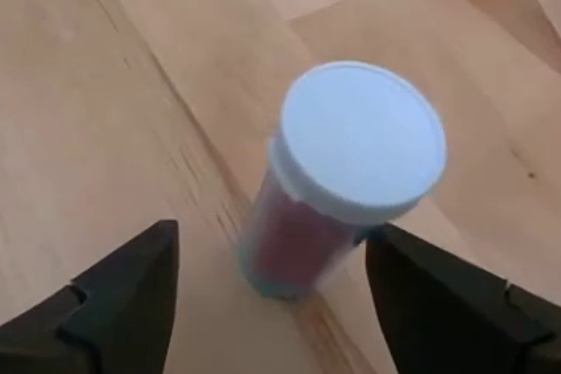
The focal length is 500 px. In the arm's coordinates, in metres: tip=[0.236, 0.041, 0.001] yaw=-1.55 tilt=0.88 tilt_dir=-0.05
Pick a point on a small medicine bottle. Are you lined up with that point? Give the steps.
Small medicine bottle: at (357, 155)
Where the gripper would land, going straight down: (280, 240)
Gap right in the picture ≈ 0.005 m
Gap up in the picture ≈ 0.000 m
Picture right, in the arm's axes = (cos(yaw), sin(yaw)) = (cos(-1.55), sin(-1.55)) = (0.021, -1.000)
Picture up, in the arm's axes = (-sin(yaw), cos(yaw)) = (1.000, 0.021)
Move = gap right * picture right + gap up * picture up = 0.005 * (0.021, -1.000) + 0.000 * (1.000, 0.021) = (0.000, -0.005) m
Goal = tip + move = (0.236, 0.041) + (0.000, -0.005) = (0.236, 0.036) m
Length of the move = sqrt(0.000^2 + (-0.005)^2) = 0.005 m
Lined up (within 0.02 m)? 0.005 < 0.02, so yes
